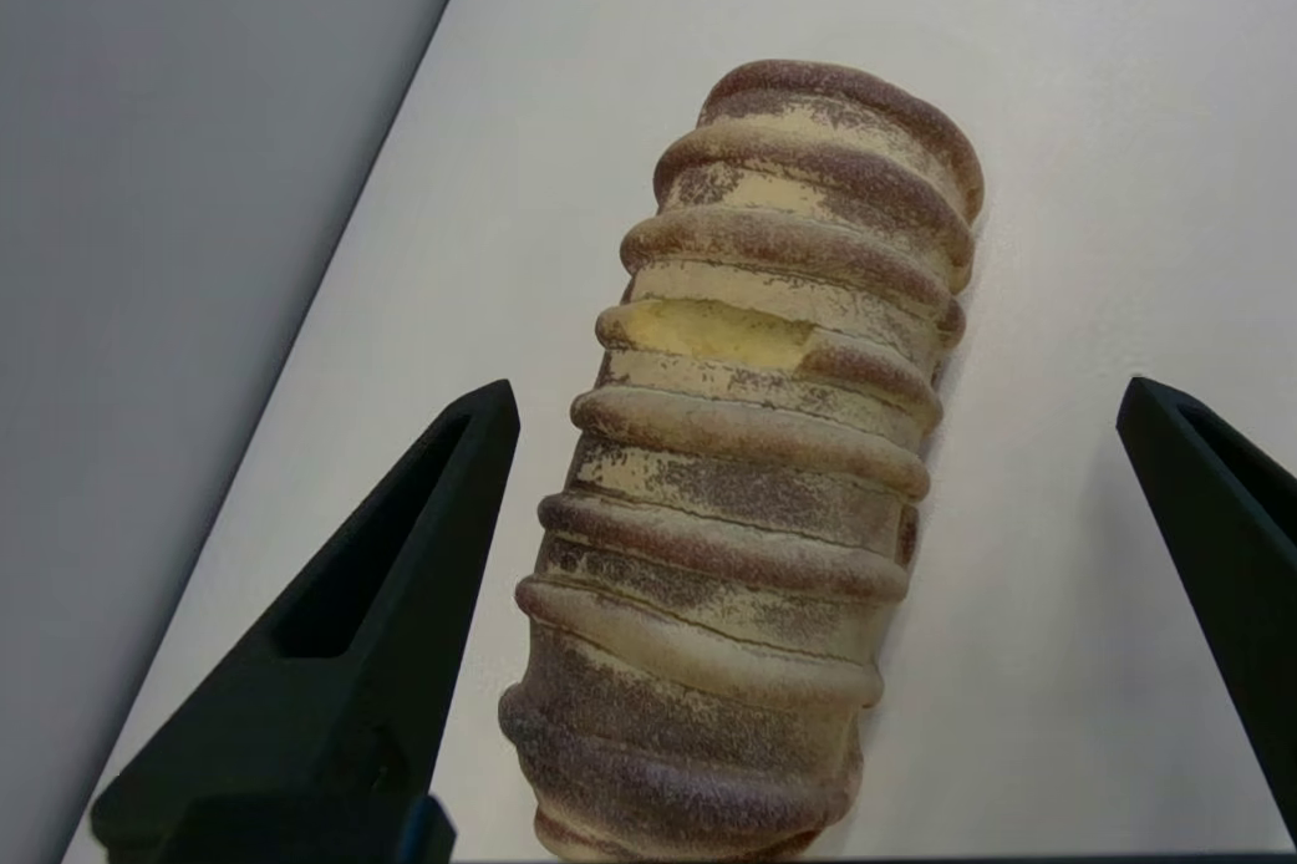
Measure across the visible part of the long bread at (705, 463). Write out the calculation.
Physical span ~ 6.3 cm
Endpoints: (579, 432), (917, 515)
Span in the image = sqrt((917 - 579)**2 + (515 - 432)**2) = 348 px
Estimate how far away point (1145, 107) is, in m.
0.174
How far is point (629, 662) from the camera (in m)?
0.124
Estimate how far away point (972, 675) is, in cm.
16.2
